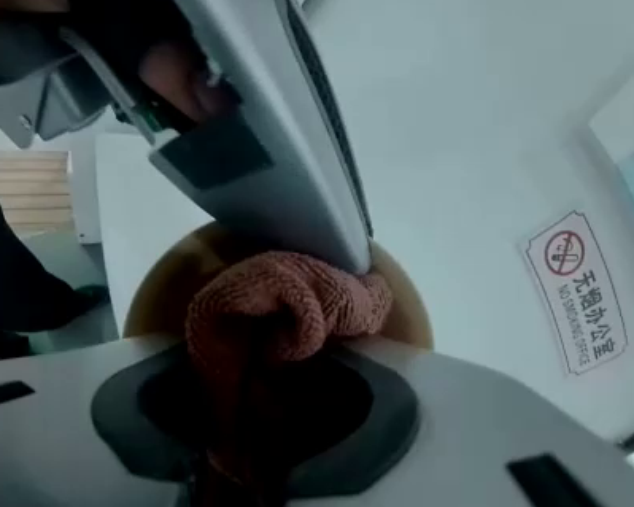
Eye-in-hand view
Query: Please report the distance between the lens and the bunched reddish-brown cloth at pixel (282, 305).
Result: 7.7 cm
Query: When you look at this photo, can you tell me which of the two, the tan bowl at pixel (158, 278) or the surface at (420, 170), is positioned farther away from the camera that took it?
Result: The surface at (420, 170)
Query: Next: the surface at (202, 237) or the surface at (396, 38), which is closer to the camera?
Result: The surface at (202, 237)
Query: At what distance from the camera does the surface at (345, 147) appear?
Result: 8.5 cm
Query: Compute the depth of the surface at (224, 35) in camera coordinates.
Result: 2.4 cm
